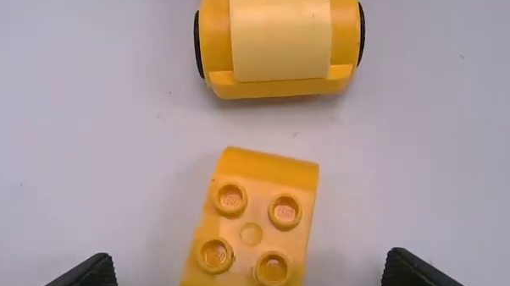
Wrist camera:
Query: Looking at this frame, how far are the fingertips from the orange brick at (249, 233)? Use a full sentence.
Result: The gap from the gripper tips to the orange brick at (249, 233) is around 0.4 in.
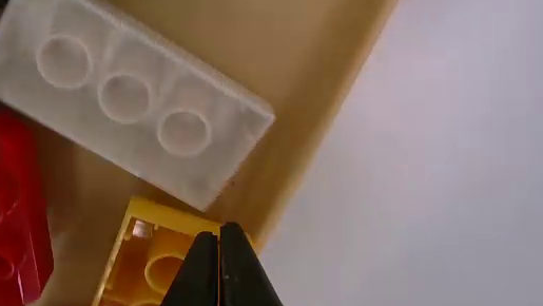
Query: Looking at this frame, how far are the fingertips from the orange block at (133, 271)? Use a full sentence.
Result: The gap from the gripper tips to the orange block at (133, 271) is around 1.3 in.
